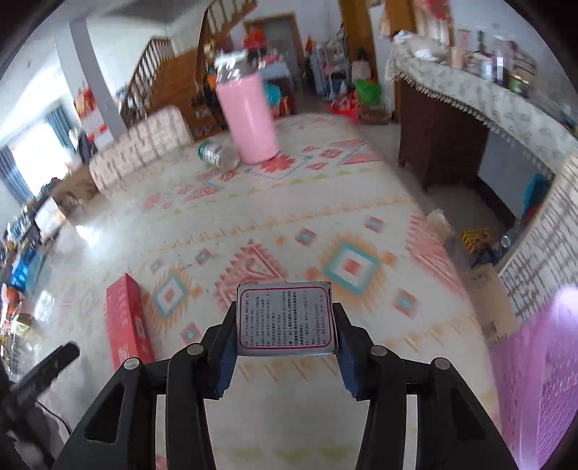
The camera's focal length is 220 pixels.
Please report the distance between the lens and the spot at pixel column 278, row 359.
The spot at pixel column 278, row 359 sits about 0.151 m away.
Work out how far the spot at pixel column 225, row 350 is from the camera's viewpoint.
Estimated at 0.080 m.
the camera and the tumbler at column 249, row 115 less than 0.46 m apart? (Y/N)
Y
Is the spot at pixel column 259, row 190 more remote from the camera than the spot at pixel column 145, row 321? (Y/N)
Y
